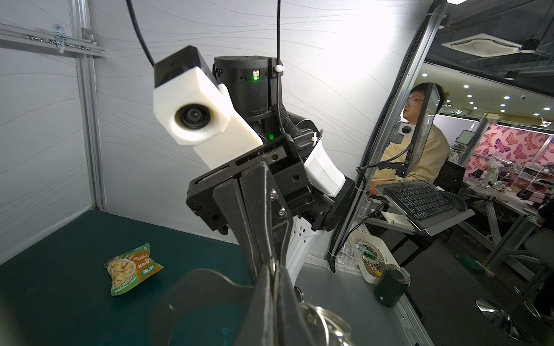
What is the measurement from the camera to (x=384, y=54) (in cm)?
58.2

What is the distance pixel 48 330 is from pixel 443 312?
2.605 m

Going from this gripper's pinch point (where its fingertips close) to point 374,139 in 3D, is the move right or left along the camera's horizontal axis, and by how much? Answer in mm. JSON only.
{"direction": "right", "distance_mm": 340}

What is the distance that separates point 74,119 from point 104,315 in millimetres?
603

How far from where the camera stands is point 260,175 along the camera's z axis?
5.87 inches

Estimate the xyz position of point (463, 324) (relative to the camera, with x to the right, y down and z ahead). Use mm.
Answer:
(1674, 1303, 1713)

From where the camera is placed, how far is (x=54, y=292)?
509 mm

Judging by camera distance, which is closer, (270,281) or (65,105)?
(270,281)

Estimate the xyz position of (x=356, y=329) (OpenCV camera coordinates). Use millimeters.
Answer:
(259, 476, 608)

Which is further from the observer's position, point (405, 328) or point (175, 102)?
point (405, 328)

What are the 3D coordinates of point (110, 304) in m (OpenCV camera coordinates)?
(-0.433, 0.341, 0.513)

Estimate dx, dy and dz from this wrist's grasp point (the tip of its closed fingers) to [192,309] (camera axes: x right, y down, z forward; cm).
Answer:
(-5.0, 3.1, 2.3)

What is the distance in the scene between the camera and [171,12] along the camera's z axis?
60.7 cm

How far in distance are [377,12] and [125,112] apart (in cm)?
88.5

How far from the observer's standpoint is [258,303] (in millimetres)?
71

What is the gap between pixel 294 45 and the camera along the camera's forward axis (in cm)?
59.5

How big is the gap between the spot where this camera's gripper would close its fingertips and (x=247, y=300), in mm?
21

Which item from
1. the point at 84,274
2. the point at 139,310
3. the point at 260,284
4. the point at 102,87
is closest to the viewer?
the point at 260,284

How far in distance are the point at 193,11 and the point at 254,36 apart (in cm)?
20.3

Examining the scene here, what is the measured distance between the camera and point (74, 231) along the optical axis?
2.235 feet

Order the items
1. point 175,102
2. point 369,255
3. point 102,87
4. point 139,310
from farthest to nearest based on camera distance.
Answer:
point 369,255, point 102,87, point 139,310, point 175,102

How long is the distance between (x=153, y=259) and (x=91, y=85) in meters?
0.610

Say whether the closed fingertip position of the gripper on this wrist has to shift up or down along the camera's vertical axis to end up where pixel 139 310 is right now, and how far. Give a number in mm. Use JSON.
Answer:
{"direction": "down", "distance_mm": 308}

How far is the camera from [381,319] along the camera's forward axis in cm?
65.6

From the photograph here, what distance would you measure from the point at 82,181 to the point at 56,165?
0.126 m

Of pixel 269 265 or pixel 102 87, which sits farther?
pixel 102 87

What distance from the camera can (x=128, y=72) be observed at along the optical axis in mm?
674
